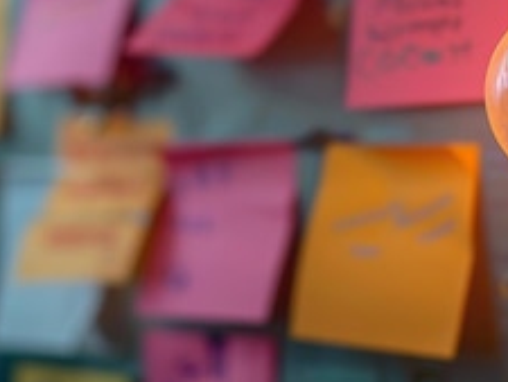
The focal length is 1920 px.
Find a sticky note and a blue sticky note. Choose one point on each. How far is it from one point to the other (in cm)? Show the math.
Sticky note: at (389, 249), depth ≈ 69.0 cm
Blue sticky note: at (28, 297), depth ≈ 83.0 cm
Offset across the image ≈ 15.4 cm
Depth offset = 83.0 - 69.0 = 14.0 cm
Distance = sqrt(offset across the image^2 + depth offset^2) = sqrt(15.4^2 + 14.0^2) = 20.8 cm
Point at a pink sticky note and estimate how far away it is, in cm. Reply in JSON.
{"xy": [222, 233], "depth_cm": 75.7}
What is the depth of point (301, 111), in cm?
73.8
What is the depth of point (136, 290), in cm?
79.7
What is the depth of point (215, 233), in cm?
76.0
